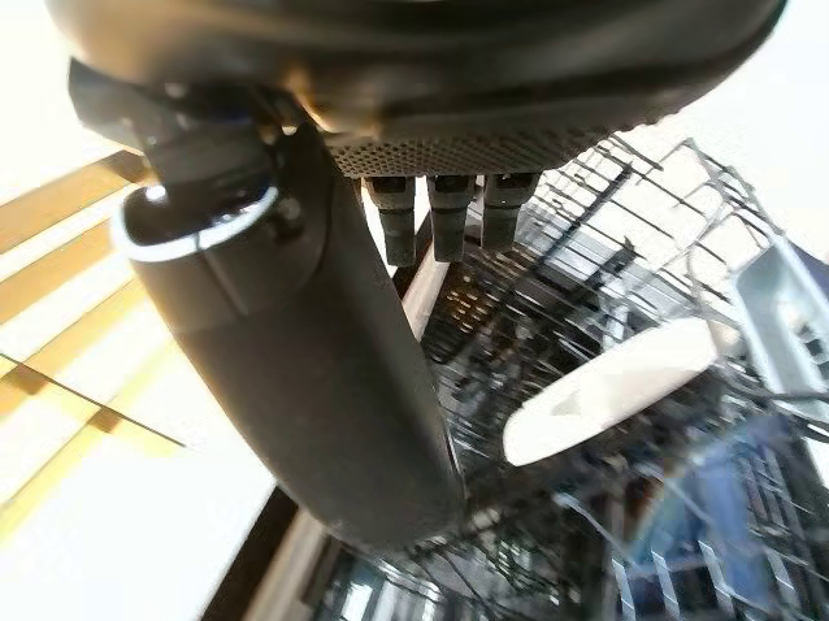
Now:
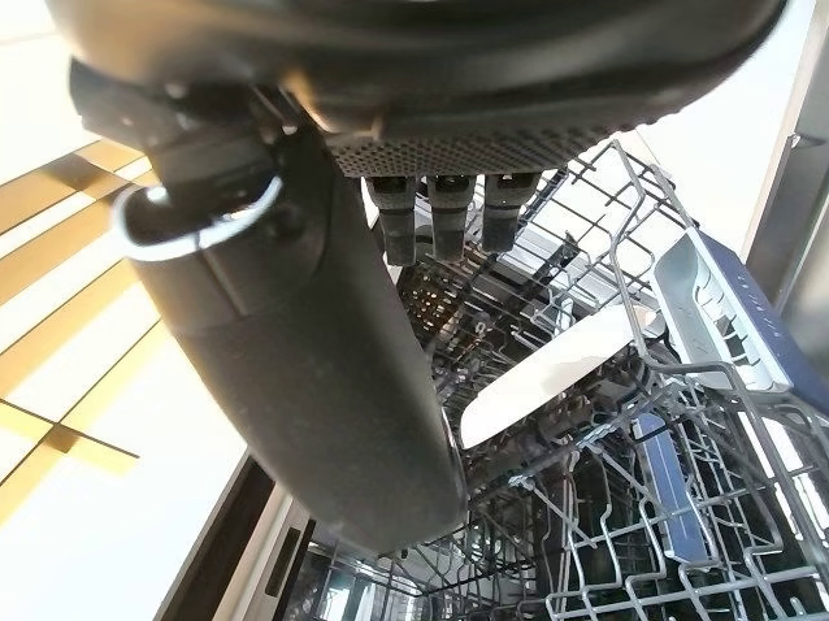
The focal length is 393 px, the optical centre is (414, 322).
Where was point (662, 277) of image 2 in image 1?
[743, 289]
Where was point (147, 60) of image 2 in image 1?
on the gripper
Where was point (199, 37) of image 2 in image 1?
on the gripper
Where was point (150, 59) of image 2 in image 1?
on the gripper
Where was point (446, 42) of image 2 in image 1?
on the gripper
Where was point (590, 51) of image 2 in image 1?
on the gripper
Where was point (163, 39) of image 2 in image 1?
on the gripper
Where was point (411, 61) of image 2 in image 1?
on the gripper
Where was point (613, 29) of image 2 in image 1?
on the gripper
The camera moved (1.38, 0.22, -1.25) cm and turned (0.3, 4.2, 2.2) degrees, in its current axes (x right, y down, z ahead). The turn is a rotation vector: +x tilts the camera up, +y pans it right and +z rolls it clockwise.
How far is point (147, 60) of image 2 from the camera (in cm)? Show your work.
Same point in image 1: it moves with the camera, so can't triangulate
Estimated depth ≈ 4.3 cm
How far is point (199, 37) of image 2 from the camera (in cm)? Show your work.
Same point in image 1: it moves with the camera, so can't triangulate
Estimated depth ≈ 4.1 cm
